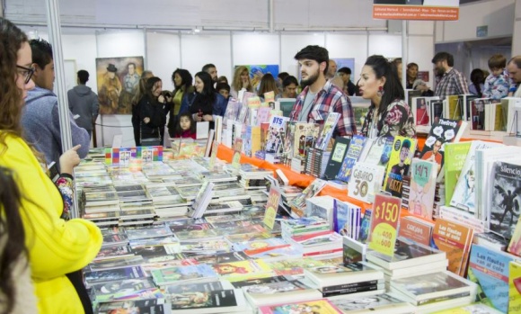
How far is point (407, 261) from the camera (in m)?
1.995
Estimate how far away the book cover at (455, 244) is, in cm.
204.5
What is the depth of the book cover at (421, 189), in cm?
240.8
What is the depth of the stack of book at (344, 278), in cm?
191.7
